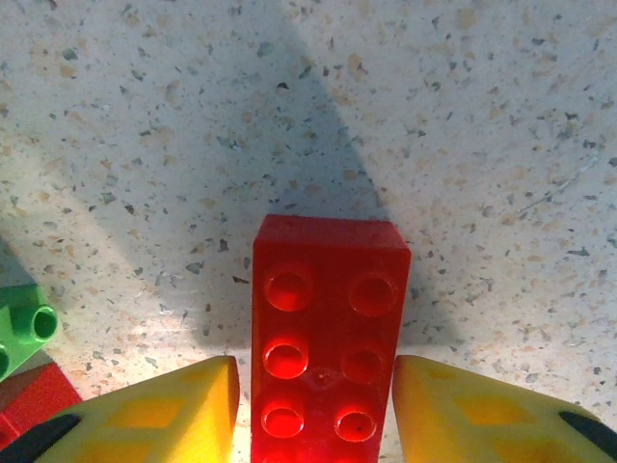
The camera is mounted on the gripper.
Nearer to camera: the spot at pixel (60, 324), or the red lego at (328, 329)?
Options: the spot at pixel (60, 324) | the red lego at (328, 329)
the red lego at (328, 329)
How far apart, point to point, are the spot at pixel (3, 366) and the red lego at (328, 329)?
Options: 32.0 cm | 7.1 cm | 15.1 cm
7.1 cm
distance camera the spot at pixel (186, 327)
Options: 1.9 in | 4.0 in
4.0 in
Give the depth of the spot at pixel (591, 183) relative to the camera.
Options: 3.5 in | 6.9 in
3.5 in
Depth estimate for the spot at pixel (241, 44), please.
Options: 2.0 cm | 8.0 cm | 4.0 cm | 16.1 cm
8.0 cm
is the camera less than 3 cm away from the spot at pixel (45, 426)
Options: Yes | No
No
